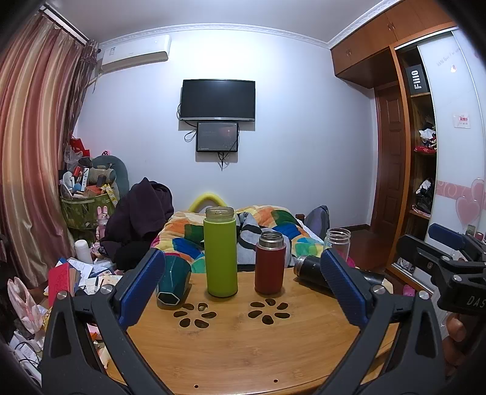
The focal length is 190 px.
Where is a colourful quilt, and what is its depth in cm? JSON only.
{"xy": [181, 236], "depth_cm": 84.8}
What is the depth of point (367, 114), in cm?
200.4
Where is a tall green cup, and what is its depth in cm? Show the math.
Position in the image: (220, 222)
Endpoints: (204, 252), (236, 251)
Apparent size = √((236 − 204)² + (252 − 251)²) = 32 px
Actual size ≈ 6.0 cm
Depth = focal length × actual size ÷ apparent size = 190 × 6.0 ÷ 32 = 35.6 cm
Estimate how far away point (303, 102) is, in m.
1.85
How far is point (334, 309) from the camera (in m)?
0.28
